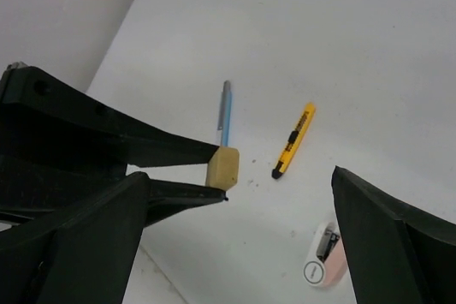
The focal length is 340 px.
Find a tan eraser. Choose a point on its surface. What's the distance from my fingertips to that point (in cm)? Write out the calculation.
Where the fingertips would meet: pixel (240, 177), depth ≈ 14.9 cm
Tan eraser: pixel (222, 169), depth ≈ 19.6 cm
Ahead = object depth - fingertip depth = 19.6 - 14.9 = 4.7 cm
Right of the fingertips ≈ -1.2 cm
Down from the fingertips ≈ 0.1 cm
Distance = √(ahead² + right² + down²) = √(4.7² + (-1.2)² + 0.1²) = 4.9 cm
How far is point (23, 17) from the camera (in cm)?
68.5
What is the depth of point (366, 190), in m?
0.113
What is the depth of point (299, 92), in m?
0.438
